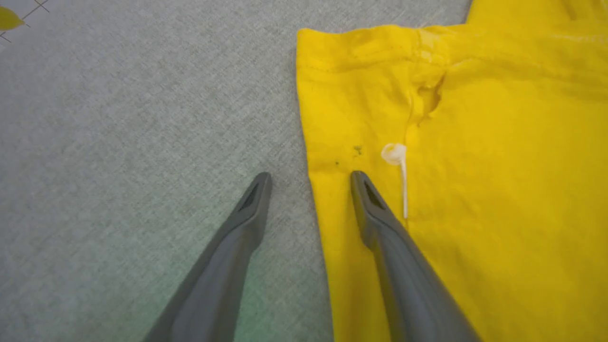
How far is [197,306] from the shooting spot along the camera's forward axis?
0.051 meters

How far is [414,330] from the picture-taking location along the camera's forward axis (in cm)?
5.1

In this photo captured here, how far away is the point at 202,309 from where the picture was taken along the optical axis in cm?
5.1

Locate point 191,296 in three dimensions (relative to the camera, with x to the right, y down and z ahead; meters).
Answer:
(-0.026, 0.031, 0.053)

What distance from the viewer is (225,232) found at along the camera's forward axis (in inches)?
2.79

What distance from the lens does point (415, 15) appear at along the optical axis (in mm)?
129

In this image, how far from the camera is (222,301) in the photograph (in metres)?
0.056

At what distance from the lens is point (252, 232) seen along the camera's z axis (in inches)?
3.03

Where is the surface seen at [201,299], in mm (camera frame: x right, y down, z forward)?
(-24, 32, 53)

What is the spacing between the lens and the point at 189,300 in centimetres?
5.2

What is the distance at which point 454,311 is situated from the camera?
0.053m
